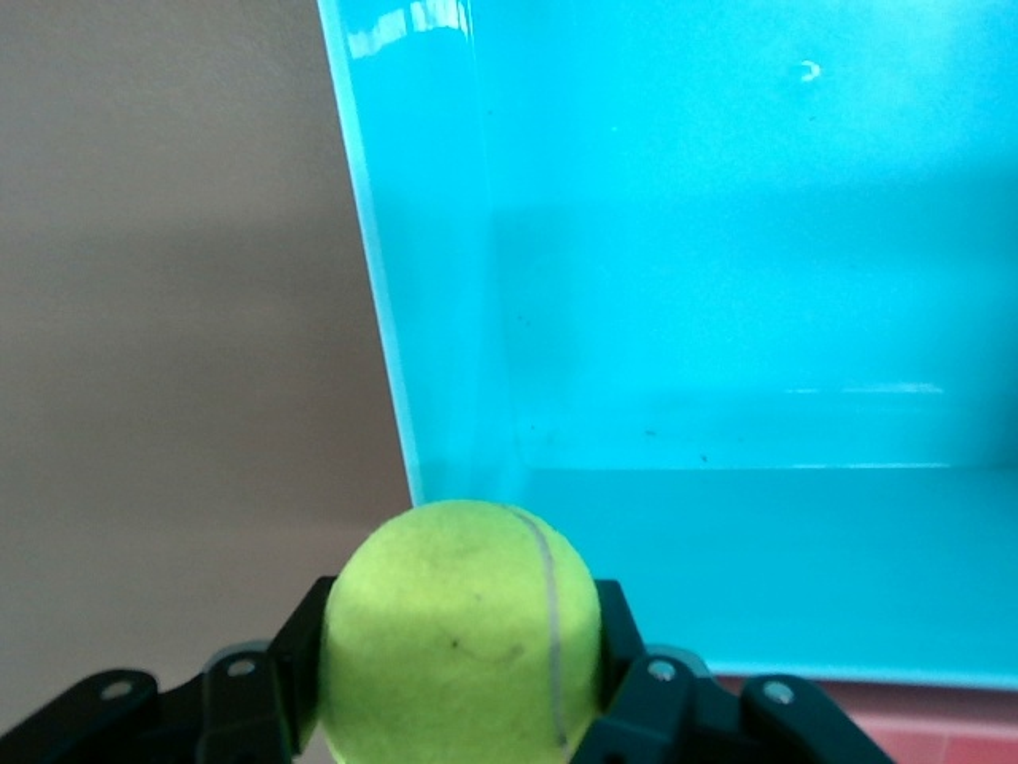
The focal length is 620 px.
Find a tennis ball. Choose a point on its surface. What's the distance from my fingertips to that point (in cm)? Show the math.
Where the fingertips would meet: at (472, 608), depth ≈ 16.4 cm
Tennis ball: at (462, 635), depth ≈ 11.2 cm
Ahead = object depth - fingertip depth = 11.2 - 16.4 = -5.2 cm
Right of the fingertips ≈ 0.1 cm
Down from the fingertips ≈ -1.4 cm
Total distance = sqrt(ahead^2 + right^2 + down^2) = sqrt((-5.2)^2 + 0.1^2 + (-1.4)^2) = 5.4 cm
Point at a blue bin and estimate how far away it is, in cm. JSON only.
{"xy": [691, 245], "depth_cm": 23.0}
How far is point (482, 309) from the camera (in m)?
0.229
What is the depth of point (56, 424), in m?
0.308
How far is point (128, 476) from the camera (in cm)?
31.5
